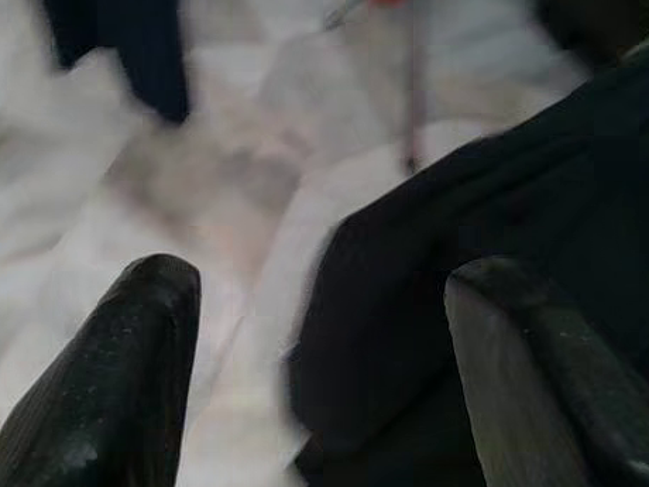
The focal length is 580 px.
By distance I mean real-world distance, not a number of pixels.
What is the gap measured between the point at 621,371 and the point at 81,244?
0.86m

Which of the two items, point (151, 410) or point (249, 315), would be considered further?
point (249, 315)

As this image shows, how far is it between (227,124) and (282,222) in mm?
218

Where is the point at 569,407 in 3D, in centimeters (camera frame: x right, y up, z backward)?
(2.6, -1.7, -6.2)

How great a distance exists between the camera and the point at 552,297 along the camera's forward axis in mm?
79

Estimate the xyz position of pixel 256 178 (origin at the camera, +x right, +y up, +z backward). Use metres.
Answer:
(-0.115, 0.108, -0.942)

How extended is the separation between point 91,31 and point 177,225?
310 millimetres

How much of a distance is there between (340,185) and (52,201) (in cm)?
46.5

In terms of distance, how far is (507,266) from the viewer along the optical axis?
92 mm

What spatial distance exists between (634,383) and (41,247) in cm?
87.9

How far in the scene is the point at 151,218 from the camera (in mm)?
867

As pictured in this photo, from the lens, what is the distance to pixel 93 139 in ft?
3.04

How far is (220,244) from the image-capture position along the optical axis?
2.846 ft

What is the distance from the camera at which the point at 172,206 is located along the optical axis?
2.900 feet

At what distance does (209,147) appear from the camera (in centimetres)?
95.6

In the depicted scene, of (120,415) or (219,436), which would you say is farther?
(219,436)

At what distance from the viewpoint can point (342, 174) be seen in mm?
982

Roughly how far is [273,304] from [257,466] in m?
0.23

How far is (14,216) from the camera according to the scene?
2.731 ft

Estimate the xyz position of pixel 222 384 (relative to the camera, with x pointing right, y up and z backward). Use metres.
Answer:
(-0.142, -0.194, -0.773)
